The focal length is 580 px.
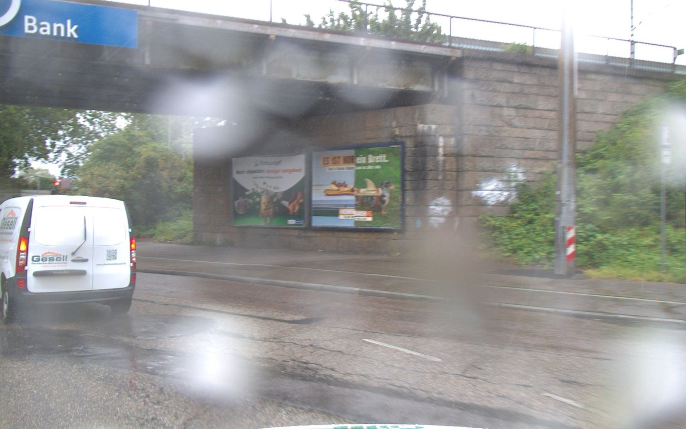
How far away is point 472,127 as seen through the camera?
1827 centimetres

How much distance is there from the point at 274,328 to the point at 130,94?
1394 cm

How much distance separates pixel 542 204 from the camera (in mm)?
18382

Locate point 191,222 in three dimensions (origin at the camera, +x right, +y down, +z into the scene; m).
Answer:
(-7.17, 0.52, 26.39)

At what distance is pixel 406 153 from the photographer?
18.6 meters

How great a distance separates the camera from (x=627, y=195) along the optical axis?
52.7ft

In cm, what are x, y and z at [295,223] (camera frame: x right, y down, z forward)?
(-193, 45, 2101)

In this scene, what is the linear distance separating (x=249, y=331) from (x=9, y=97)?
54.7ft

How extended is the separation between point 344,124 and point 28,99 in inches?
431

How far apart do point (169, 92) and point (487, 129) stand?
10610mm

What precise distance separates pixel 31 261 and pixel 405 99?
48.1ft

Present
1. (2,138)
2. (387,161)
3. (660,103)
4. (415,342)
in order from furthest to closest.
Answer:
1. (2,138)
2. (660,103)
3. (387,161)
4. (415,342)

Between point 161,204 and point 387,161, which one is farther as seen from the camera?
point 161,204

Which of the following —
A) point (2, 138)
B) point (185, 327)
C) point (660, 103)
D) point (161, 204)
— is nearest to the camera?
point (185, 327)

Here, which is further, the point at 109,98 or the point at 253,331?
the point at 109,98

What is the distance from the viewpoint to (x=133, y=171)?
31.5 metres

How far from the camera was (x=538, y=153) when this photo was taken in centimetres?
1923

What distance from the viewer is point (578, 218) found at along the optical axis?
17111 mm

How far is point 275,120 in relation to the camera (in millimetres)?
21622

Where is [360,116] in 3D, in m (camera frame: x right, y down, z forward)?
(0.40, -3.07, 19.62)

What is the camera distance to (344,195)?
65.0ft

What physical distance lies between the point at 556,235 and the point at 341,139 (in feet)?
25.4
